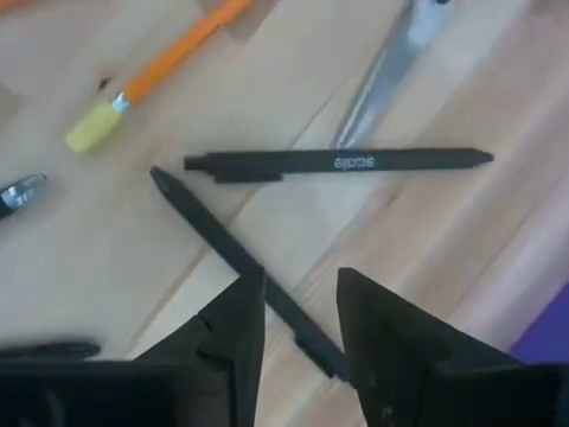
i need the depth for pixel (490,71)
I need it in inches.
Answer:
roughly 7.5 inches
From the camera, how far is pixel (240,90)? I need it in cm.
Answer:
roughly 16.6 centimetres
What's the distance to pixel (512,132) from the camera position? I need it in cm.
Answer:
roughly 19.8 centimetres
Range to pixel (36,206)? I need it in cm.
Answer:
roughly 15.4 centimetres
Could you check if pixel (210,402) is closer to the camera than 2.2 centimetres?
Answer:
no
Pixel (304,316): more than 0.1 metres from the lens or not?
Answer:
yes
